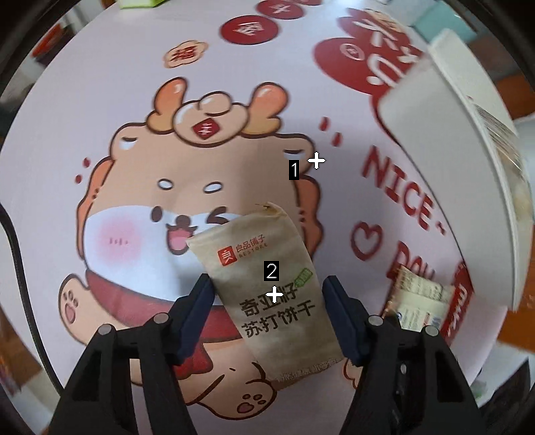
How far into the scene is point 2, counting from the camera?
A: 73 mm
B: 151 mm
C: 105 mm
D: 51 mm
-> C
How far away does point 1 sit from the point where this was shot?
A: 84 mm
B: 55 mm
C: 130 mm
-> C
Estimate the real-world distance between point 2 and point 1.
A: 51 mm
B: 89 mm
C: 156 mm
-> B
